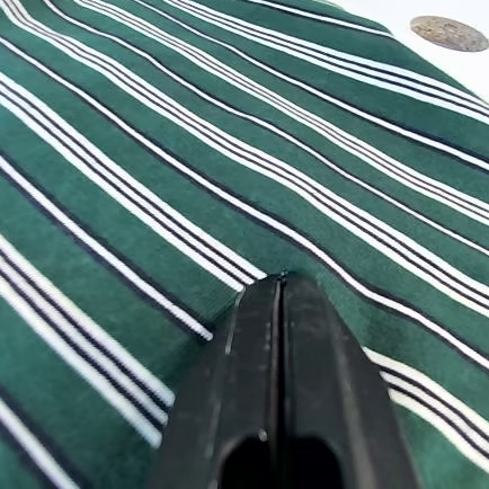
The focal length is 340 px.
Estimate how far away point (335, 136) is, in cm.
14.4
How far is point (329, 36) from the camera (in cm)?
17.1
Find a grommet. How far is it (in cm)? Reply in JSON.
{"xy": [450, 33], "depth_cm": 26.6}
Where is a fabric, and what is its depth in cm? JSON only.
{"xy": [106, 172], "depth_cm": 11.9}
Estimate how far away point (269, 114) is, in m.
0.149
